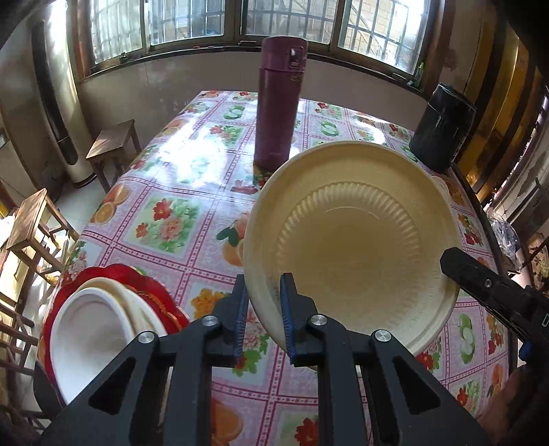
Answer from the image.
Input: Assess if the red plate near (151, 288) is at a larger distance from the camera than the maroon flask near (278, 102). Answer yes or no.
Output: no
Input: Measure the cream ribbed plate near (356, 240) to the flowered tablecloth near (178, 192), straight line. Use cm.
Output: 27.2 cm
Input: Which of the flowered tablecloth near (178, 192) or the cream ribbed plate near (356, 240) is the shorter distance from the camera?
Output: the cream ribbed plate
Input: how about pixel (186, 130), is it farther than 30 cm from the camera
Answer yes or no.
Output: yes
Input: Which is the more faraway one, pixel (266, 145) or pixel (199, 59)?
Output: pixel (199, 59)
